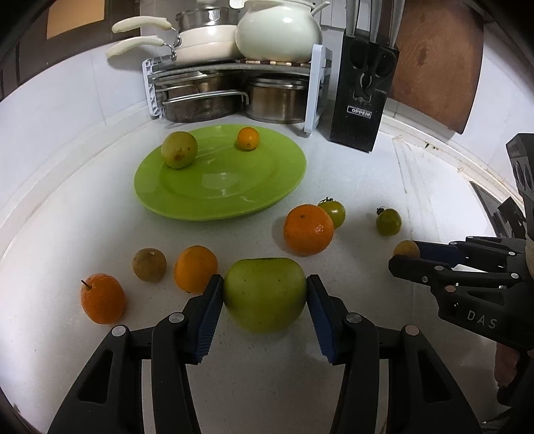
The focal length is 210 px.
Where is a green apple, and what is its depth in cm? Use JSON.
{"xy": [265, 294], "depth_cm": 9.7}
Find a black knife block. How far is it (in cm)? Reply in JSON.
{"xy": [361, 89], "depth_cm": 24.7}
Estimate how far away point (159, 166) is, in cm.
24.2
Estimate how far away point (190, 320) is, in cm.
7.4
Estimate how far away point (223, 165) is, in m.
0.255
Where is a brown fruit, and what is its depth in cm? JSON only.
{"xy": [149, 264], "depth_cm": 13.7}
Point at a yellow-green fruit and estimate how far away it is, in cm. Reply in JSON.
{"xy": [179, 149], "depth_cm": 22.2}
